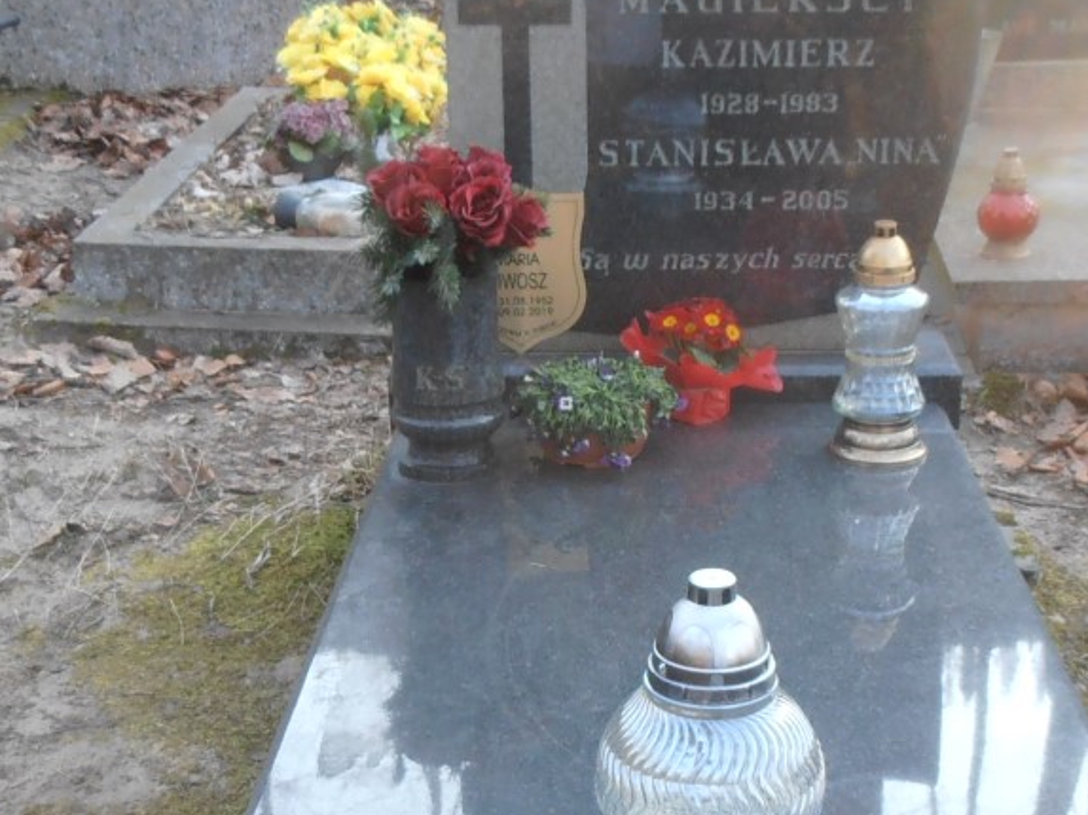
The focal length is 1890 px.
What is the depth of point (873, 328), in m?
2.780
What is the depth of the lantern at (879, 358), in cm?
285.1
